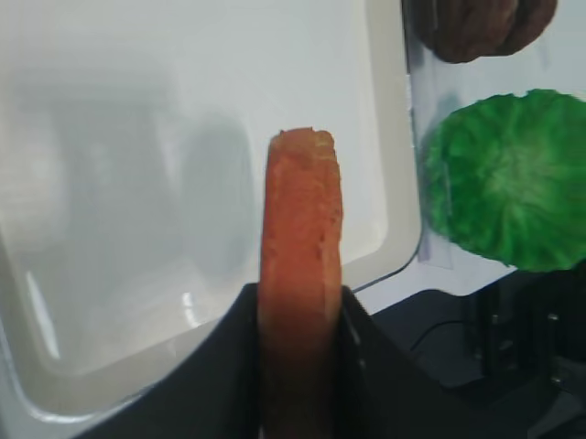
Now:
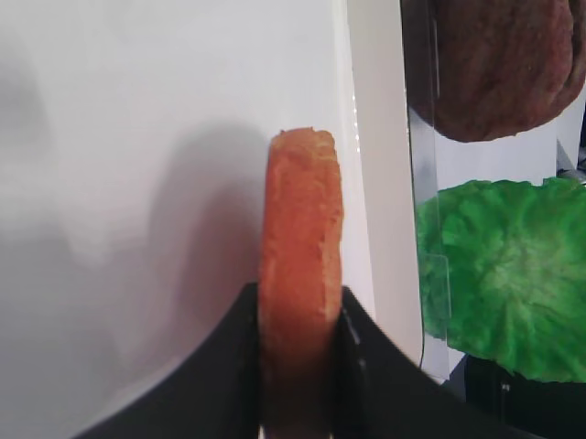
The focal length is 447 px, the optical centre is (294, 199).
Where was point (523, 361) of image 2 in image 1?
[517, 255]
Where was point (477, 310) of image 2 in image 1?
[480, 212]
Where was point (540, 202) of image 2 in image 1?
[527, 111]
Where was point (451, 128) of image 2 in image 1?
[446, 52]
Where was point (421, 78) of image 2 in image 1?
[422, 13]
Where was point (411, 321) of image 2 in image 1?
[412, 210]
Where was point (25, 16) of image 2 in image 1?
out of view
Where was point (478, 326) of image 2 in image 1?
[481, 226]
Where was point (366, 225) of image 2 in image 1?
[378, 133]
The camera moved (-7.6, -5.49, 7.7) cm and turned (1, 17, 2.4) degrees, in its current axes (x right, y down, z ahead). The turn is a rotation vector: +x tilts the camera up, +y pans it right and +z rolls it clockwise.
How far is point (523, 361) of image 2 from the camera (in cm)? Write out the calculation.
Same point in image 1: (517, 255)
Lens distortion: small
With the camera's turn undone = (517, 255) rotated by (-1, -17, -2.4) degrees = (371, 251)
Shift in x = 371 - 523 = -152 px
Pixels from centre = 371 - 294 = 77 px
Depth = (focal length * move right - pixels from centre * move ahead) / shift = (447 * (-7.6) - 77 * 7.7) / (-152) = (-3397.2 - 592.9) / (-152) = -3990.1 / (-152) = 26.3 cm
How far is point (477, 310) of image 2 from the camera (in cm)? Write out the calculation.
Same point in image 1: (480, 212)
Lens distortion: small
With the camera's turn undone = (480, 212) rotated by (-1, -17, -2.4) degrees = (338, 214)
Shift in x = 338 - 477 = -139 px
Pixels from centre = 338 - 294 = 44 px
Depth = (focal length * move right - pixels from centre * move ahead) / shift = (447 * (-7.6) - 44 * 7.7) / (-139) = (-3397.2 - 338.8) / (-139) = -3736 / (-139) = 26.9 cm
